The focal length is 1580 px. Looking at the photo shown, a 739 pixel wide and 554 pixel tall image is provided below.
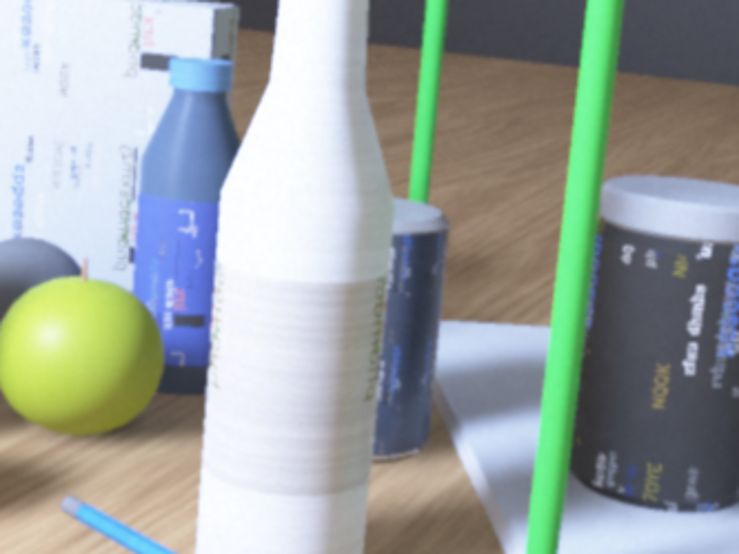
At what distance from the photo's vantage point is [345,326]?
1.746 ft

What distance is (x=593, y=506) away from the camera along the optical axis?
0.640 meters

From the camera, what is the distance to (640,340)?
627mm

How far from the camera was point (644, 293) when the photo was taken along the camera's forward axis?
623mm

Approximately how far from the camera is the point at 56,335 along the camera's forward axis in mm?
672

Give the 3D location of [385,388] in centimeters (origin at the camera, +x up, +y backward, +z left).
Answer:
(-4.9, -69.1, -0.7)

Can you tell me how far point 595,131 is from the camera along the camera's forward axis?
51.6cm

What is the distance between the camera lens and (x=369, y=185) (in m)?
0.530

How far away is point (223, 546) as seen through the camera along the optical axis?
55.1cm

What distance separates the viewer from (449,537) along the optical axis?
625mm
